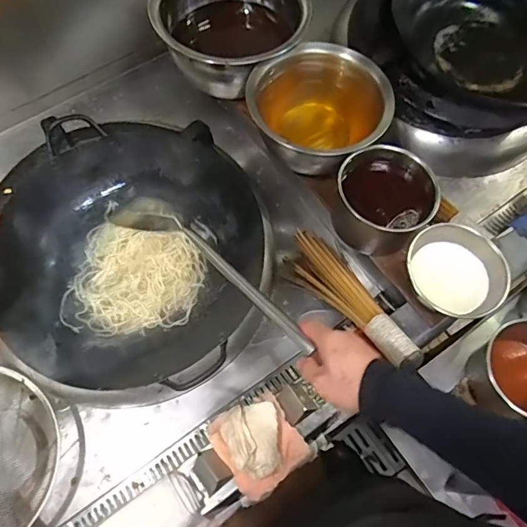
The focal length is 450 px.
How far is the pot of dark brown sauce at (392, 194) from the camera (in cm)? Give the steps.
Opposite edges: (382, 144), (382, 256)
Real span parallel to the image plane ≈ 20.1 cm
Span in the image = 256 − 144 = 112 px
Depth = focal length × real span / span in the image = 450 × 20.1 / 112 = 80.8 cm
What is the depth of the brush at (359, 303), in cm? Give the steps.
Opposite edges: (295, 239), (423, 354)
Real span parallel to the image plane ≈ 29.9 cm
Span in the image = √((423 − 295)² + (354 − 239)²) = 172 px
Depth = focal length × real span / span in the image = 450 × 29.9 / 172 = 78.2 cm
